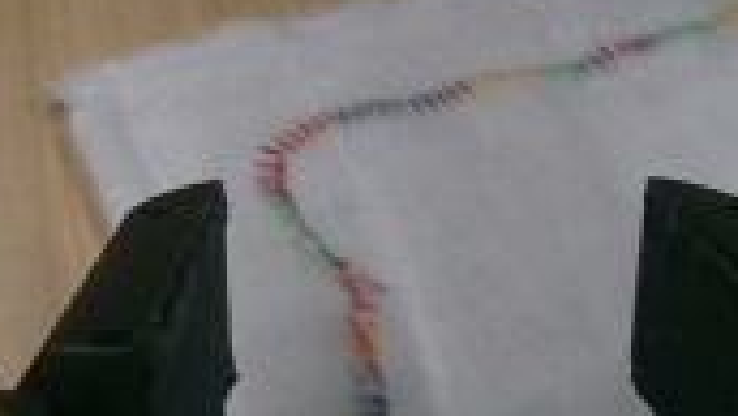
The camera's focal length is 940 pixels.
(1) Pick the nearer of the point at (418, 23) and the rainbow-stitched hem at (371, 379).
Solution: The rainbow-stitched hem at (371, 379) is the nearer one.
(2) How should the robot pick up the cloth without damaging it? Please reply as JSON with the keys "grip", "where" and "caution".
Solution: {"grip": "gentle pinch", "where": "a fold or edge of the fabric", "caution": "avoid snagging or pulling the stitches"}
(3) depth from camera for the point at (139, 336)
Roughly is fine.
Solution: About 7 cm from the camera.
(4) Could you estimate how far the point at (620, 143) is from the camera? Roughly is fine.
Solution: About 17 cm.
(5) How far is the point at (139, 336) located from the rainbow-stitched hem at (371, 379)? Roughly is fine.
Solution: Around 8 cm.
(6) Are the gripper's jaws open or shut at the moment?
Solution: The gripper is open, with a wide gap between its jaws.
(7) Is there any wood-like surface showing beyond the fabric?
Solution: Yes, a light brown wood-like surface shows at the left.
